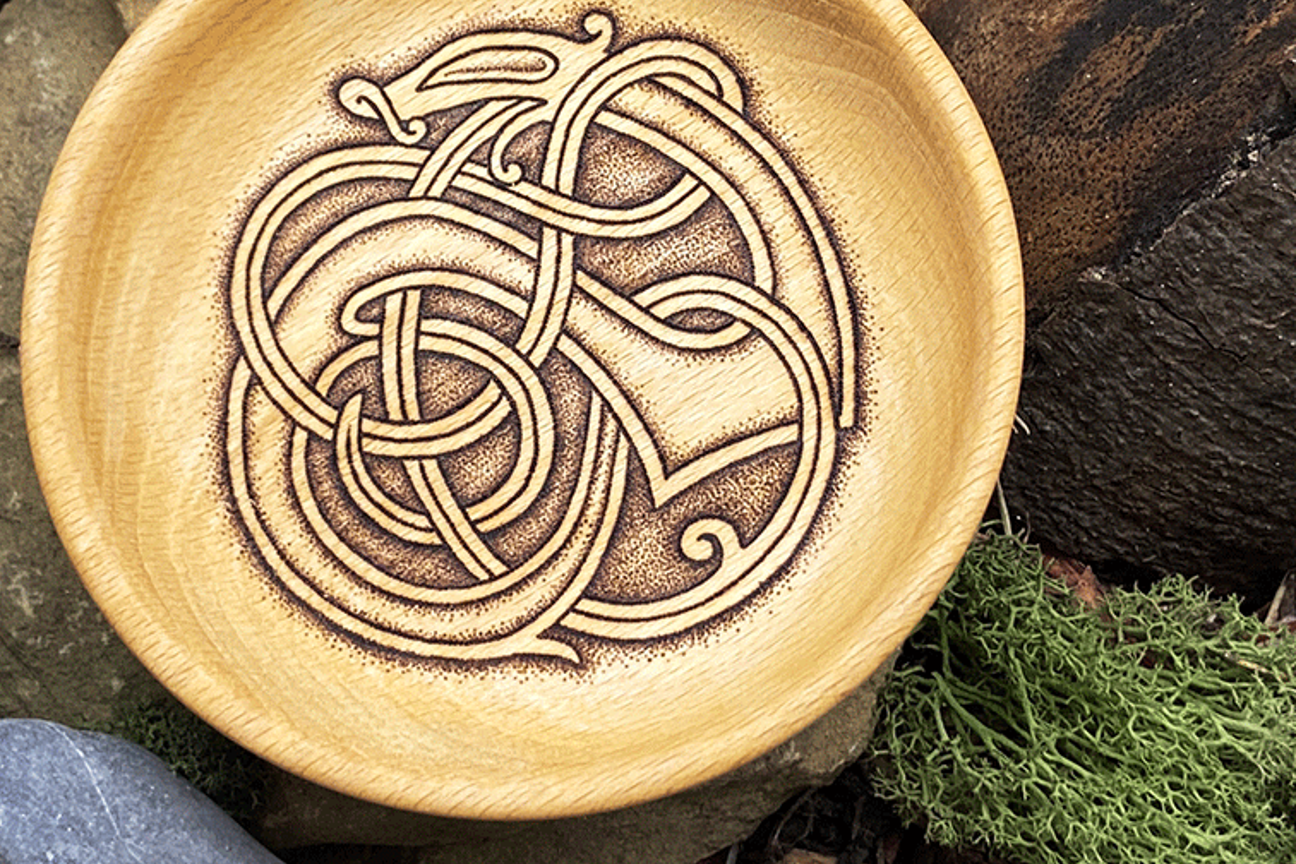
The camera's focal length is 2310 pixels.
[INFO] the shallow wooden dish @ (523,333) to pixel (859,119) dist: 62 mm.
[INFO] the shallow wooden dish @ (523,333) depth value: 361 mm.
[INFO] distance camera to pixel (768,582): 351 mm.
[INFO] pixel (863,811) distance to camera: 396 mm.
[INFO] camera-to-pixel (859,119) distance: 355 mm.
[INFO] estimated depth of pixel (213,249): 359 mm.
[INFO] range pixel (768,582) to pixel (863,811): 67 mm.
